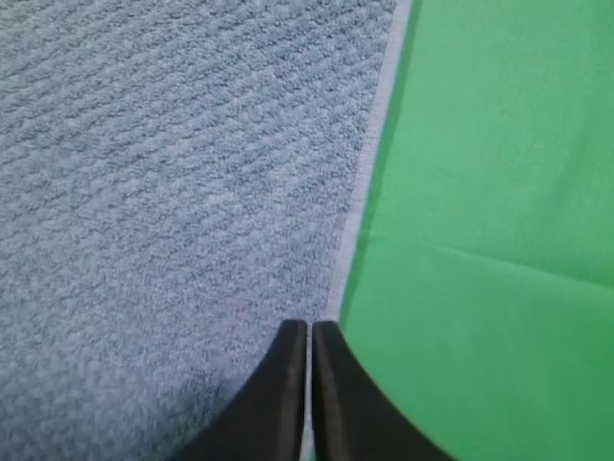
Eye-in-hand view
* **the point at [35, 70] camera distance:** 19.7 cm
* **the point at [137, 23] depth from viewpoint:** 19.8 cm
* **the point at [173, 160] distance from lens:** 19.6 cm
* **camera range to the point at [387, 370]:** 20.5 cm
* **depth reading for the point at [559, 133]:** 20.5 cm
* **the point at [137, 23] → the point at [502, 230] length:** 14.4 cm
